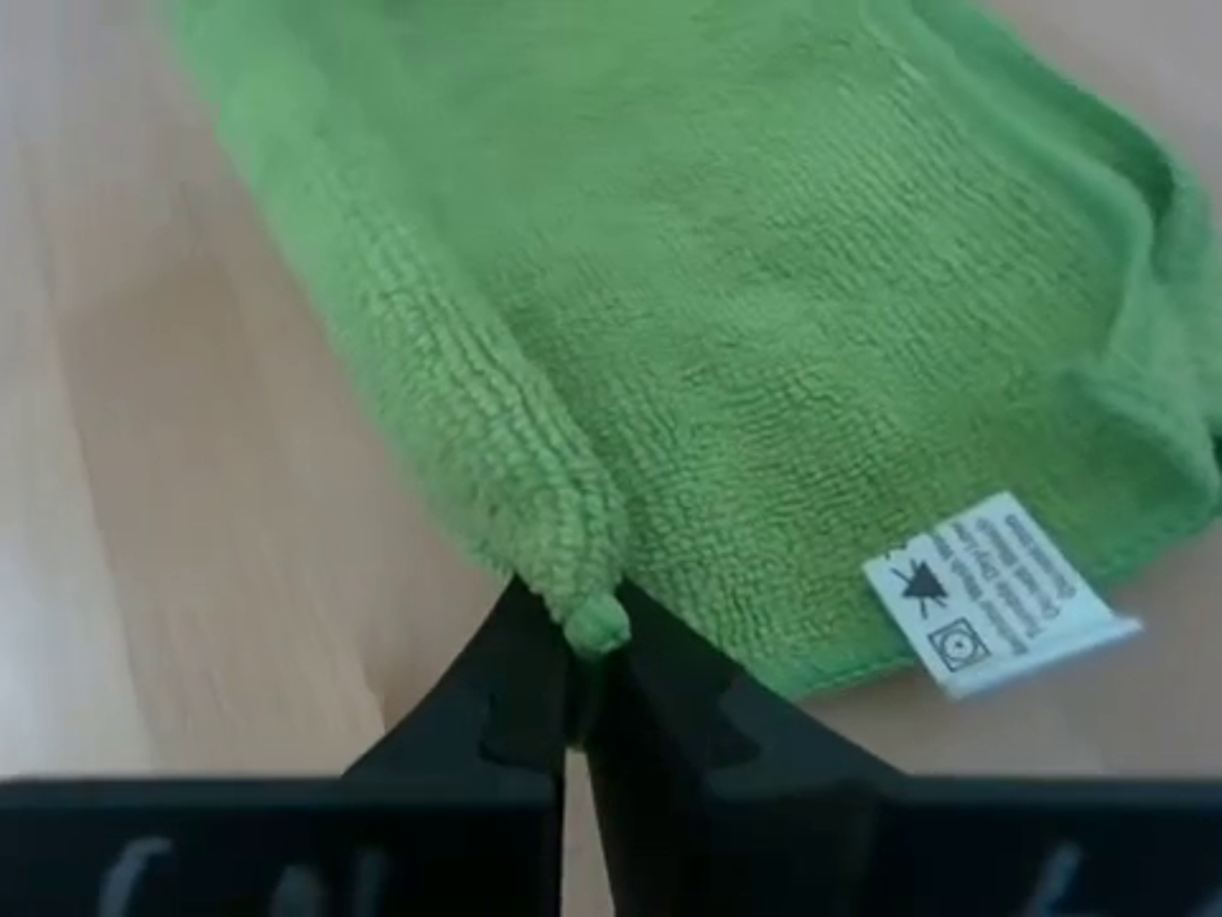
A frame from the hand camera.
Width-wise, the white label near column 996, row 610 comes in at one inch.
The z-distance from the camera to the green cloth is six inches.
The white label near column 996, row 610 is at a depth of four inches.
